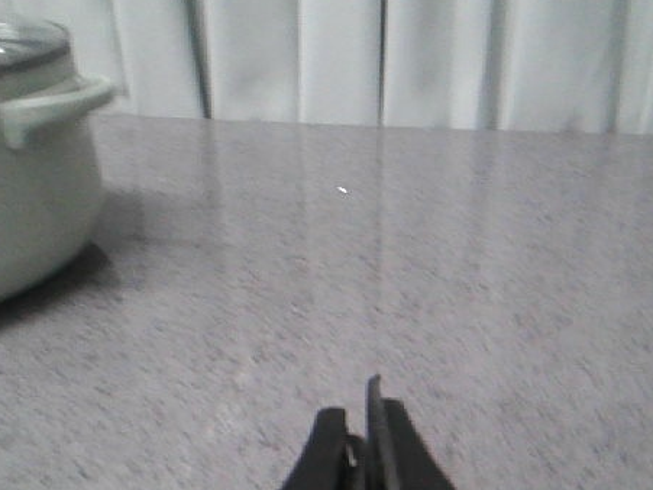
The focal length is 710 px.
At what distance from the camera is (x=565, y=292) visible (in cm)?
43.1

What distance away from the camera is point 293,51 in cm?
77.8

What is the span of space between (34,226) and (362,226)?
226mm

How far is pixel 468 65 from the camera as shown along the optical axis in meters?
0.74

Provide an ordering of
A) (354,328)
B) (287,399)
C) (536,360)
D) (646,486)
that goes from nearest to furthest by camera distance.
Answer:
1. (646,486)
2. (287,399)
3. (536,360)
4. (354,328)

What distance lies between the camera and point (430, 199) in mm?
578

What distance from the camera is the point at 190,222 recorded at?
0.54 meters

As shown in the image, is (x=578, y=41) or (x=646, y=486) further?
(x=578, y=41)

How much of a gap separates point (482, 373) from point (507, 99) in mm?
462

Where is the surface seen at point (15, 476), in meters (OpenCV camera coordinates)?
(-0.129, 0.096, 0.299)

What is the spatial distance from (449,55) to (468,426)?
0.51m

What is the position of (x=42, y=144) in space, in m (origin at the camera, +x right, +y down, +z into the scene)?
(-0.155, -0.055, 0.399)

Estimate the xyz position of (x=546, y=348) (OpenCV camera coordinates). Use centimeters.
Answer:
(11.7, 5.5, 37.4)

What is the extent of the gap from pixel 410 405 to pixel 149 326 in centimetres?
15.9

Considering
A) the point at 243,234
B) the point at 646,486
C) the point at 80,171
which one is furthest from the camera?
the point at 243,234

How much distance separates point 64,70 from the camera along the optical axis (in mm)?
424

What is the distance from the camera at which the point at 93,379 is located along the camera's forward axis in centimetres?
36.1

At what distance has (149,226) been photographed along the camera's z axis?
1.759 ft

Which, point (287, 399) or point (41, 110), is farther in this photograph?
point (41, 110)

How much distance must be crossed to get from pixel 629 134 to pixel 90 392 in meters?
0.60

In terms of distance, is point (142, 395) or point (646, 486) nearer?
point (646, 486)

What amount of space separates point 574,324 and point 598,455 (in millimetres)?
110

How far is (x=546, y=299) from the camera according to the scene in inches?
16.60
